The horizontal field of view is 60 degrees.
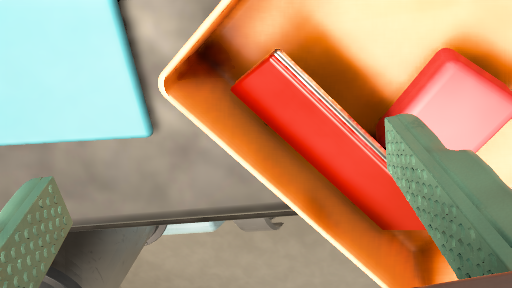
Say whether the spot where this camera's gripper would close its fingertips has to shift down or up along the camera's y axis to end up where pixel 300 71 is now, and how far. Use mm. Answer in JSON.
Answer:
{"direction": "up", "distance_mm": 41}

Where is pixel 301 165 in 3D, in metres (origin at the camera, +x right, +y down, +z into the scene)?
(0.024, 0.011, 0.237)

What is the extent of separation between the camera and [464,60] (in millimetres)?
198

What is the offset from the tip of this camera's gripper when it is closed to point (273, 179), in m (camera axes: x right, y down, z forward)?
(0.019, 0.007, 0.056)

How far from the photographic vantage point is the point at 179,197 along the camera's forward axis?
287 mm

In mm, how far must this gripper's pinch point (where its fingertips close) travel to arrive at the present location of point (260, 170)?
54

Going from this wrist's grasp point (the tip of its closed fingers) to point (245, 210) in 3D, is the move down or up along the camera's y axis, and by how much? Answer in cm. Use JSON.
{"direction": "down", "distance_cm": 3.3}

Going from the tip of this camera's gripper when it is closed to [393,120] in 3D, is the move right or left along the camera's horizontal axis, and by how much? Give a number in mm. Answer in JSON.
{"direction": "right", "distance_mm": 55}

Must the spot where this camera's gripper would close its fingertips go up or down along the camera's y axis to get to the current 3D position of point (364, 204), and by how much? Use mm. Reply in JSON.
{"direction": "down", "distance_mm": 24}

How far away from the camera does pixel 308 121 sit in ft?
0.693

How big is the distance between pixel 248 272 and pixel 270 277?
0.227 feet

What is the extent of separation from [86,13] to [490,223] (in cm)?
21.2

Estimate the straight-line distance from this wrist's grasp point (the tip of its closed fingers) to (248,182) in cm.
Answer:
12.1

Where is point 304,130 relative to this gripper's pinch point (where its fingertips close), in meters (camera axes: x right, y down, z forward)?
(0.035, -0.016, 0.068)

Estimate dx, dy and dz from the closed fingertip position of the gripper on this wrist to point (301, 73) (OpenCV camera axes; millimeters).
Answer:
(31, -40, 43)

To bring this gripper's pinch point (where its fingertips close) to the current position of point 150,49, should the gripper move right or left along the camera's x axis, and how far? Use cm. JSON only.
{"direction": "left", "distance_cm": 4.6}

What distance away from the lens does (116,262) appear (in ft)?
2.244

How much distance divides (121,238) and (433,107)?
610mm

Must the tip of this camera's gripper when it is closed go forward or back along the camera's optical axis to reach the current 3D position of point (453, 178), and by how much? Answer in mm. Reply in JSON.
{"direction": "back", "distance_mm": 45}

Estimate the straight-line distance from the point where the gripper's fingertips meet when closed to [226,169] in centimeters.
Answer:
11.9
